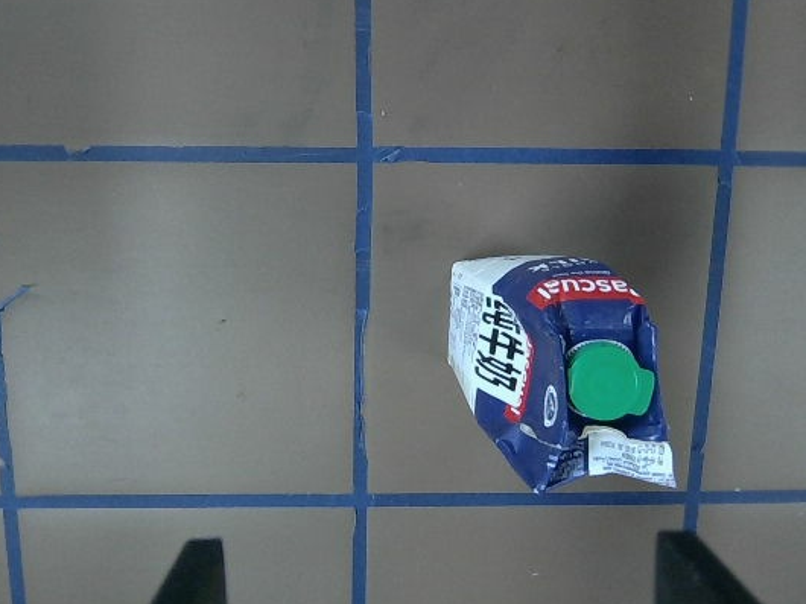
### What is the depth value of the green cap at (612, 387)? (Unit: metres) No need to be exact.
Close to 0.29m.

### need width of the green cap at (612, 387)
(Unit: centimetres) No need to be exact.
About 3cm, judging by the image.

